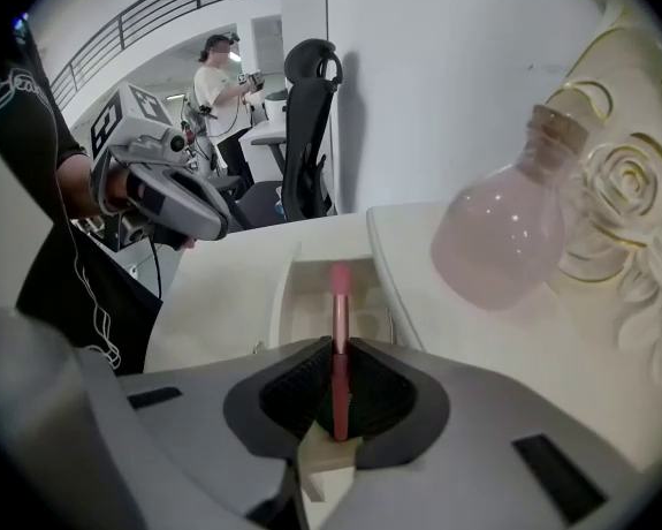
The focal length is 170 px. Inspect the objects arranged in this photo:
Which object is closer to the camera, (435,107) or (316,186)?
(435,107)

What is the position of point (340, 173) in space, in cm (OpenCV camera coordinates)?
(5.1, -54.7, 95.8)

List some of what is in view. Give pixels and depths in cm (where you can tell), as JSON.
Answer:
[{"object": "open vanity drawer", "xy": [279, 302], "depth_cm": 11.2}, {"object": "round pink glass bottle", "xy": [505, 231]}, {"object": "slim pink makeup stick", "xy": [339, 325], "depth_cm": 12.8}]

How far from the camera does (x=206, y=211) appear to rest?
0.407ft

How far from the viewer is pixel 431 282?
0.10m

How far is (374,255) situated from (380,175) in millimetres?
422

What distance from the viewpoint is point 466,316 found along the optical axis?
0.267ft

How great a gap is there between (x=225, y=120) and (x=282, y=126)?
3.339 feet

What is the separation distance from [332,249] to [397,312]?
0.17m

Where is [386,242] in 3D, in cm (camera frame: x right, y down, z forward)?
(4.0, -1.6, 12.0)

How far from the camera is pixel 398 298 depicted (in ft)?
0.31

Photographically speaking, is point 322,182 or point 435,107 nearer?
point 435,107

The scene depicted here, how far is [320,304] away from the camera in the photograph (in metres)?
0.18

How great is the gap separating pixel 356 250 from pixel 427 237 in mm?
129

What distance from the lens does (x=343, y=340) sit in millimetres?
121

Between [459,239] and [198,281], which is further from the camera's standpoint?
[198,281]

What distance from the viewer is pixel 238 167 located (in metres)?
1.50

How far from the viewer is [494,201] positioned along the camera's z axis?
6.2 cm
